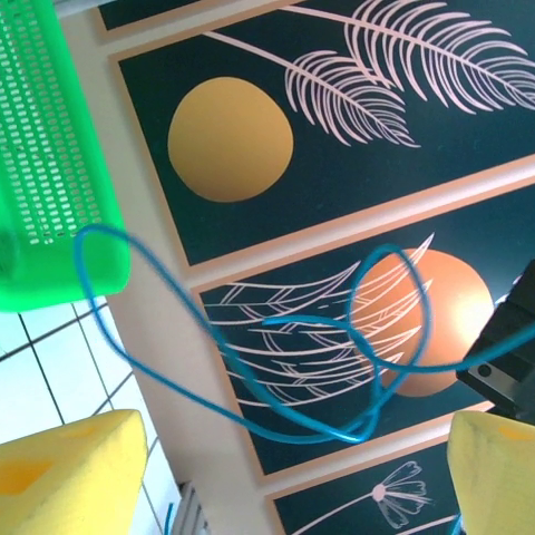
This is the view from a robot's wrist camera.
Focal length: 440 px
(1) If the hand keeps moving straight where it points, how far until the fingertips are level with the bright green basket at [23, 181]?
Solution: 0.346 m
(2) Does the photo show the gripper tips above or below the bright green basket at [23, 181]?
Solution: below
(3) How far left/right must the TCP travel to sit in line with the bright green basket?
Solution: left 0.262 m
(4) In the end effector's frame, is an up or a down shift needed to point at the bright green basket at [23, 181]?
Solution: down
